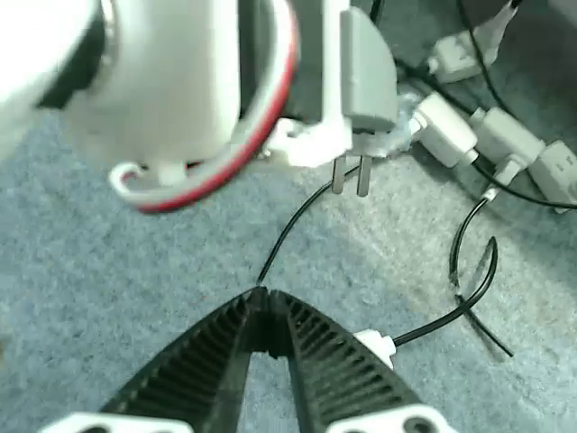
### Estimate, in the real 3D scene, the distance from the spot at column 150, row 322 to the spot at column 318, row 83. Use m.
0.198 m or so.

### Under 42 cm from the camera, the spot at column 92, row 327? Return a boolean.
true

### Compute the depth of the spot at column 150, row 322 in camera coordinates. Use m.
It's about 0.248 m away.

